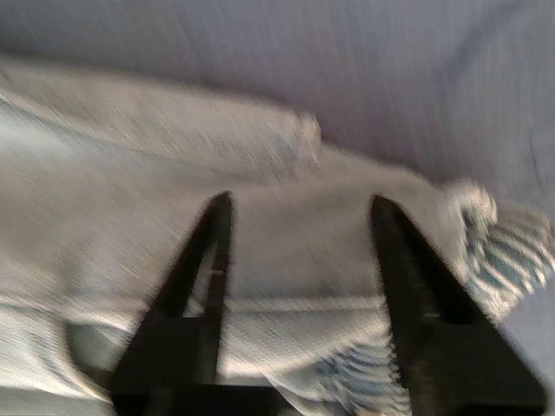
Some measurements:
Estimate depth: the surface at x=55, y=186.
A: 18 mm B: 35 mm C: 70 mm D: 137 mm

D

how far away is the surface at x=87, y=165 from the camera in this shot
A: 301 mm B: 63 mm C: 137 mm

C

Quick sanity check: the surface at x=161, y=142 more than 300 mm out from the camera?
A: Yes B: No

B

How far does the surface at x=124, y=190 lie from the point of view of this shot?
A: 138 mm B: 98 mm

A

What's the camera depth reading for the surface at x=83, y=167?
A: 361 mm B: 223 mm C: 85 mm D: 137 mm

D

